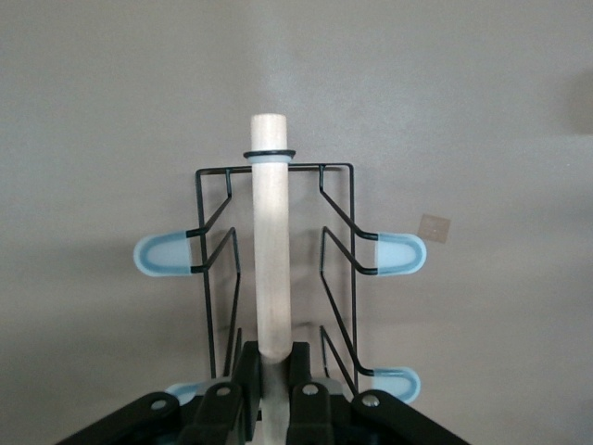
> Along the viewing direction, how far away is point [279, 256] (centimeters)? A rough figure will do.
Roughly 13 cm from the viewpoint.
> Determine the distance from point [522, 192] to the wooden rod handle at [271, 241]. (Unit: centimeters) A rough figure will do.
I'd say 31 cm.
